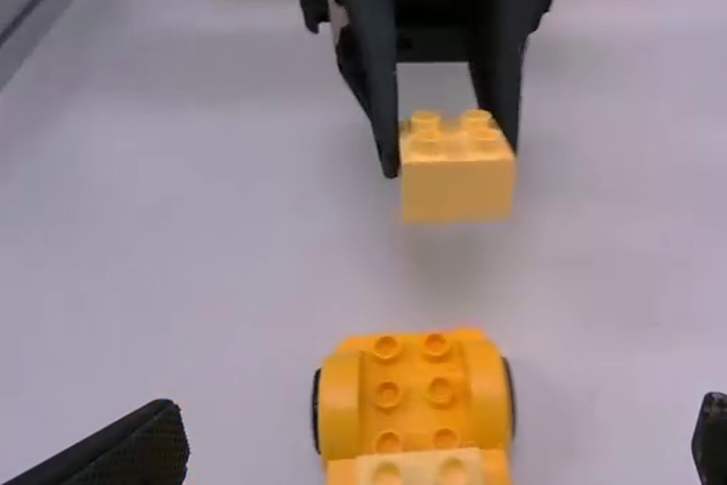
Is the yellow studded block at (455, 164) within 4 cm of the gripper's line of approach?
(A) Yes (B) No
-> A
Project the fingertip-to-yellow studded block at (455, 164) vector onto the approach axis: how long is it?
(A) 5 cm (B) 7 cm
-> B
